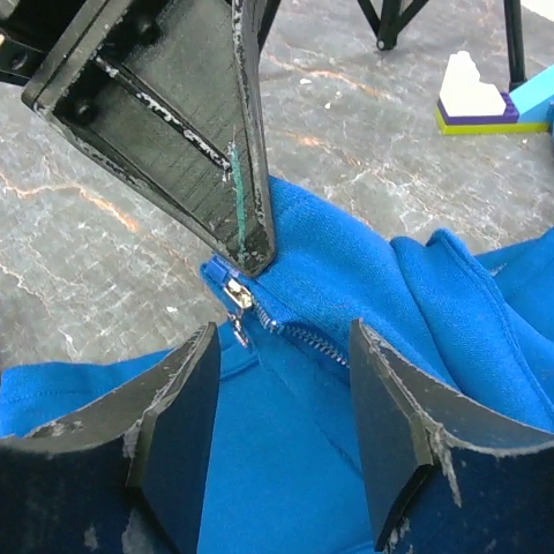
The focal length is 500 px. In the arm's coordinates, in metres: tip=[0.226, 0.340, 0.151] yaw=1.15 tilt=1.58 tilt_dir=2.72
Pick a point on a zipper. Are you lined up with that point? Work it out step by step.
Zipper: at (222, 274)
Going straight down, the gripper lands at: (281, 478)
Error right in the image ≈ -0.022 m
Error up in the image ≈ 0.031 m
Image right, in the arm's axes = (cos(yaw), sin(yaw)) = (cos(1.15), sin(1.15)) = (0.408, 0.913)
Image up, in the arm's axes = (-sin(yaw), cos(yaw)) = (-0.913, 0.408)
Move = error right × image right + error up × image up = -0.022 × (0.408, 0.913) + 0.031 × (-0.913, 0.408) = (-0.037, -0.007) m
Target = tip + move = (0.226, 0.340) + (-0.037, -0.007) = (0.189, 0.333) m
Distance to move = √((-0.037)² + (-0.007)²) = 0.038 m
Lined up (within 0.02 m)? 0.038 ≥ 0.02, so no
